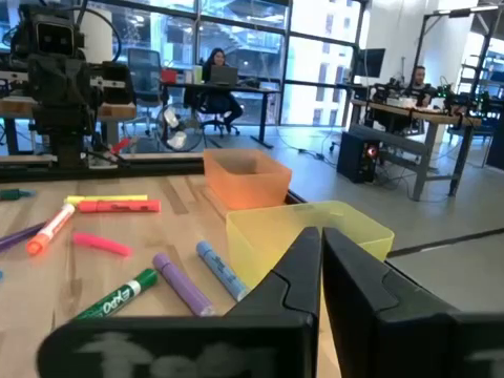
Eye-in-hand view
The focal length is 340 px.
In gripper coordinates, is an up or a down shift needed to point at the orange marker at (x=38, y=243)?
Down.
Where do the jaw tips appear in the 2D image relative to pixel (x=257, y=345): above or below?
Above.
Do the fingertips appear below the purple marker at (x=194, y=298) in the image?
Nope.
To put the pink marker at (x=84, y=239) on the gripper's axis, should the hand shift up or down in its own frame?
Down.
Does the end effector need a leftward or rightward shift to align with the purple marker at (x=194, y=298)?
Left.
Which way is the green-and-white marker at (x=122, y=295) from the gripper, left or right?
Left.
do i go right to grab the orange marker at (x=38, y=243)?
Nope.
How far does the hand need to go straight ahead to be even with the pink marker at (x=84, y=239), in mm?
291 mm.
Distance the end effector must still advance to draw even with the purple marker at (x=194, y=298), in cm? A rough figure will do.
19 cm.
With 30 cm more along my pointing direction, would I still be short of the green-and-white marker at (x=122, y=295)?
Nope.
